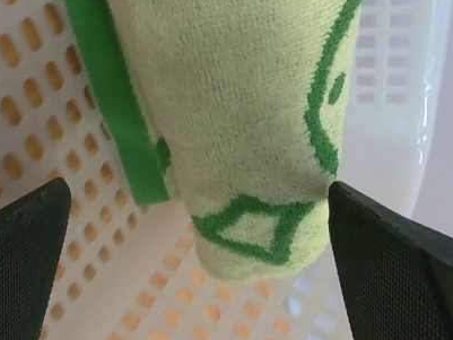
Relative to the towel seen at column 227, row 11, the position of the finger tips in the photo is lower.
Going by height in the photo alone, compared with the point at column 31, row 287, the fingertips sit higher.
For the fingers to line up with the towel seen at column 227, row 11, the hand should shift 0.8 cm to the right.
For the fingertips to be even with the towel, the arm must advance 1.4 cm.
